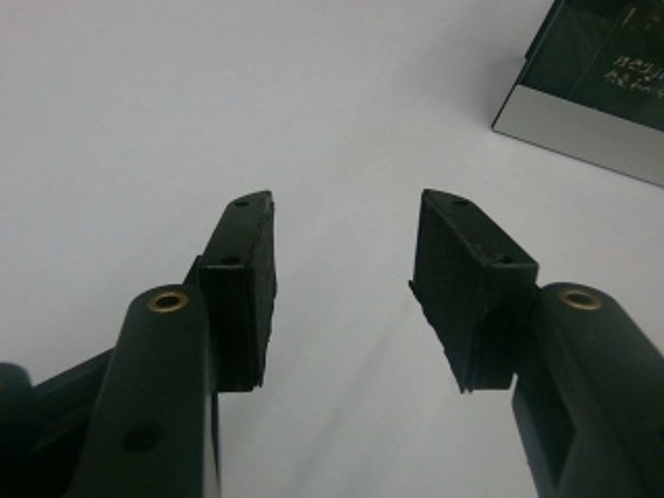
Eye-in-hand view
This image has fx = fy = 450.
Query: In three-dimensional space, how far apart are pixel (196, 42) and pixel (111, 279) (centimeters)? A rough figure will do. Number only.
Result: 17
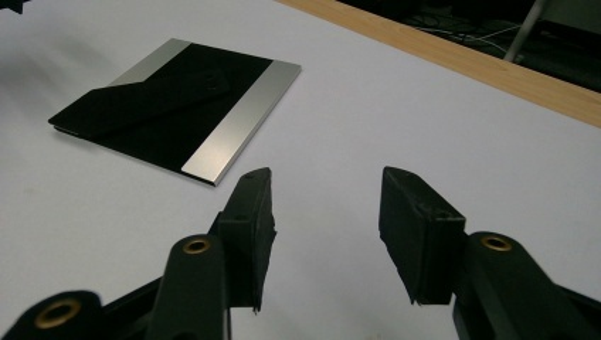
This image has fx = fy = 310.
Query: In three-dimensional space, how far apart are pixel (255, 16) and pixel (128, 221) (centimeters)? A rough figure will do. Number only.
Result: 29
